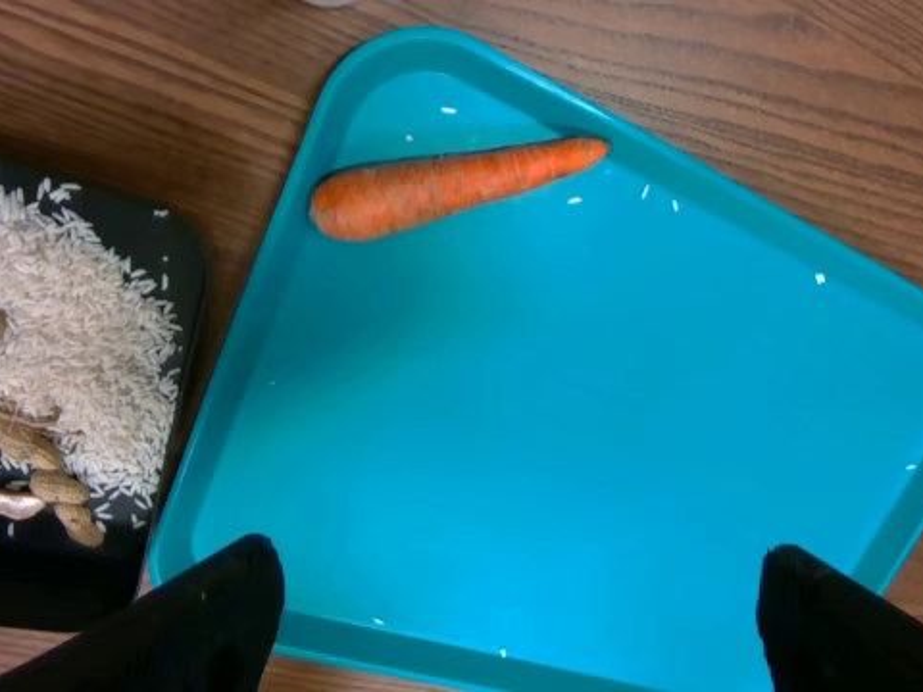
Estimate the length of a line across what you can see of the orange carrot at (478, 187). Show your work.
Actual span ≈ 11.0 cm
Endpoints: (311, 211), (572, 174)
Span in the image = √((572 - 311)² + (211 - 174)²) = 264 px
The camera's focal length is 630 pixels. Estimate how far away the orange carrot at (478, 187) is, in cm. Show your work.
Depth = focal length · actual span / span in the image = 630 · 11.0 / 264 = 26.2 cm
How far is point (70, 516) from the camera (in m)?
0.277
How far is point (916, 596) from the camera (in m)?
0.429
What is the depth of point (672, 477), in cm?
35.0
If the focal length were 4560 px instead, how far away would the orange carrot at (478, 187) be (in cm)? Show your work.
Depth = focal length · actual span / span in the image = 4560 · 11.0 / 264 = 190.0 cm
